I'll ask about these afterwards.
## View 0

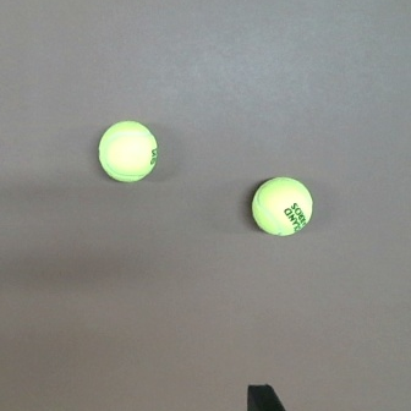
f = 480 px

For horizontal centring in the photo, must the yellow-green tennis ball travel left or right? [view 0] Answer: right
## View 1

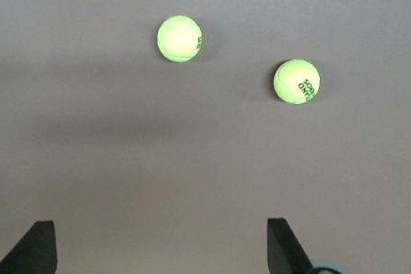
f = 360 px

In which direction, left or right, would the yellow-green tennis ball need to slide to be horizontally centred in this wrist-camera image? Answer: left
